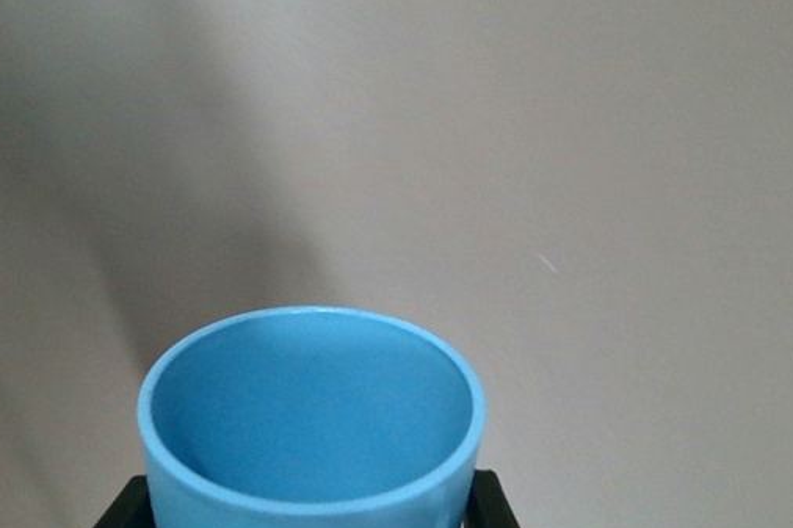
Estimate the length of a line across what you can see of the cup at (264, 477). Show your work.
Actual size ≈ 6.6 cm
Endpoints: (148, 477), (470, 477)
Apparent size = 470 - 148 = 322 px
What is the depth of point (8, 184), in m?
0.267
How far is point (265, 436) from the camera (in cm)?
17.3
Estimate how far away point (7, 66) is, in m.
0.267
